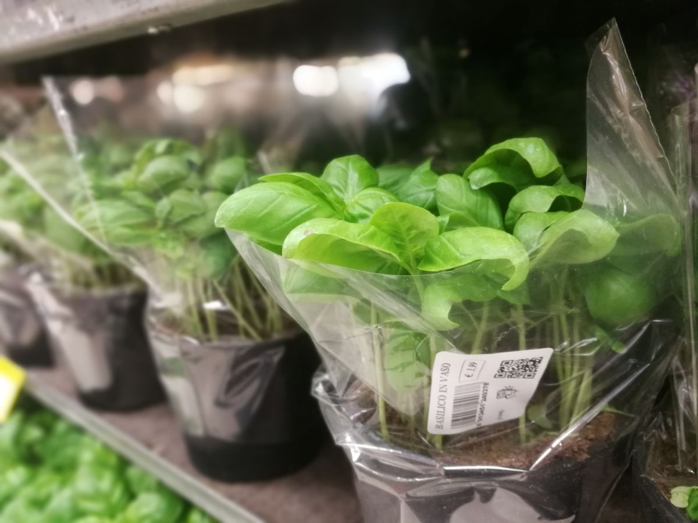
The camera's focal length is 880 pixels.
### How long is the white sticker label located at (x=483, y=387)? In mm, please. No need to be exact. Don't use digits.
Sixty-four millimetres

### Next: overall length of the leafy green vegetable located at (x=460, y=271). In mm, please. No need to be exact. Don't use digits.
Two hundred four millimetres

### Does a 60 millimetres opening suffice to grasp the black plastic pot located at (x=242, y=402) across its width? Reply YES or NO.
NO

### The black plastic pot located at (x=242, y=402) or the leafy green vegetable located at (x=460, y=271): which one is farther away from the camera?
The black plastic pot

### What length does the clear plastic wrap located at (x=185, y=274) have? In mm, please. No need to be exact. Don't use digits.
Two hundred seventy-eight millimetres

### How far back from the lens is the white sticker label located at (x=483, y=387)? In mm, please. No need to be exact. Don't use digits.
Four hundred twenty-five millimetres

